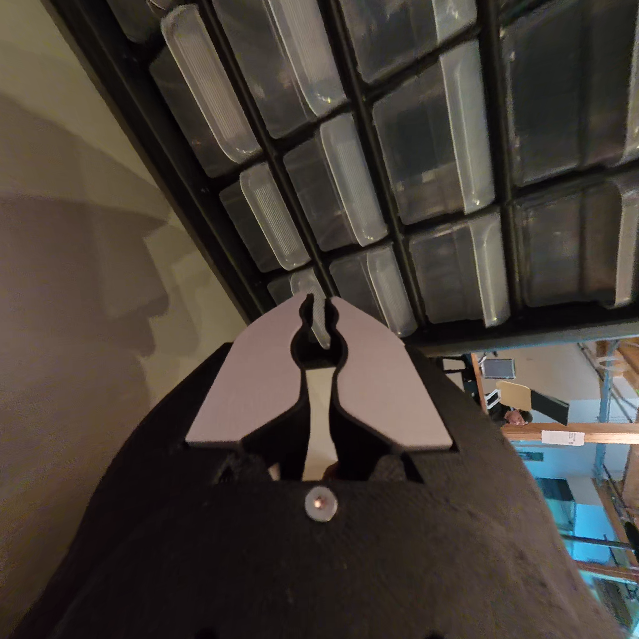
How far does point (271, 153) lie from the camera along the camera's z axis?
131mm

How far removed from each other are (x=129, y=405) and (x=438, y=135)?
17.1 cm

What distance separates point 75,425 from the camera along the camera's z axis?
0.325 ft

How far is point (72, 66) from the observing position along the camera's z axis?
0.120 m

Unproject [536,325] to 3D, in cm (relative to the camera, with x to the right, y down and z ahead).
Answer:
(10.6, 0.3, 13.0)

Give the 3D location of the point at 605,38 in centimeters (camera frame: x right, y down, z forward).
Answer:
(8.7, -8.6, 8.2)

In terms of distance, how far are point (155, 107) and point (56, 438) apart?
151mm

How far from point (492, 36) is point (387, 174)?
51mm

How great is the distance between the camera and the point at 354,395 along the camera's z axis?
0.075 meters

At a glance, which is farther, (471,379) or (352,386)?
(471,379)

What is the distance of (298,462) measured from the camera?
207mm

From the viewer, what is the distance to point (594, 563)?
165.45 inches

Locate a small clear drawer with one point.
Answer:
[297,287]

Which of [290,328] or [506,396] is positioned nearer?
[290,328]

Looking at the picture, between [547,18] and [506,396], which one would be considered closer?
[547,18]

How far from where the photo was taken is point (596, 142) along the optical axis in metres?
0.094

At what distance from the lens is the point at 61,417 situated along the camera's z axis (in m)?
0.096

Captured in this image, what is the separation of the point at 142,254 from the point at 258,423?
113mm
